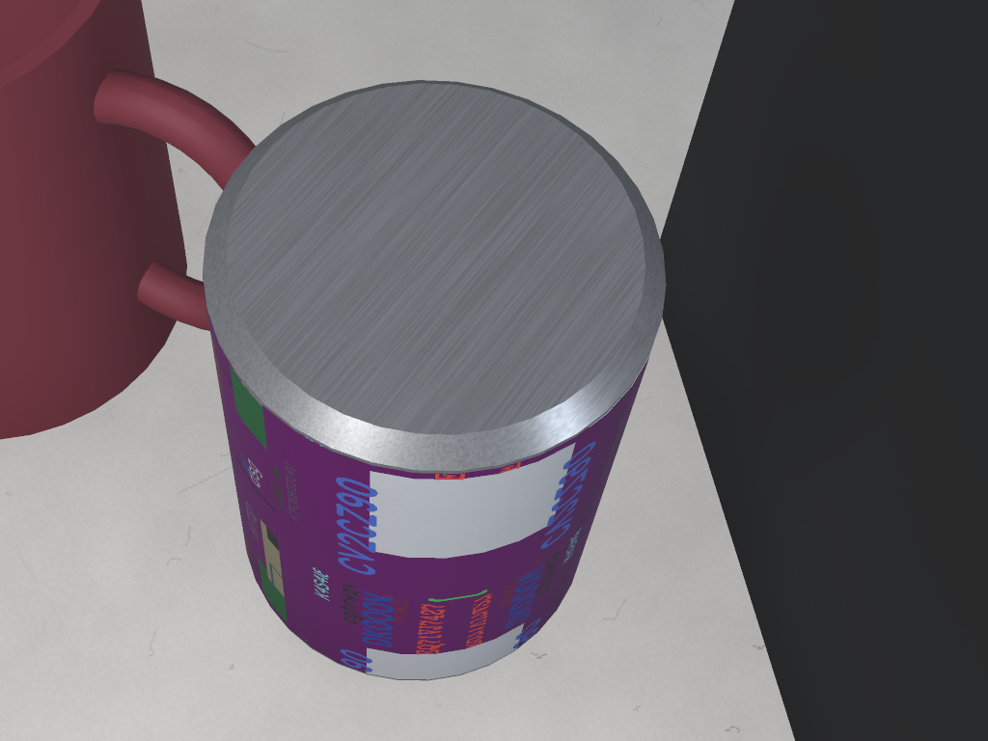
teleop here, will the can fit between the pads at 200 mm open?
Yep
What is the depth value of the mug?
289 mm
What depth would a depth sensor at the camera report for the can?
230 mm
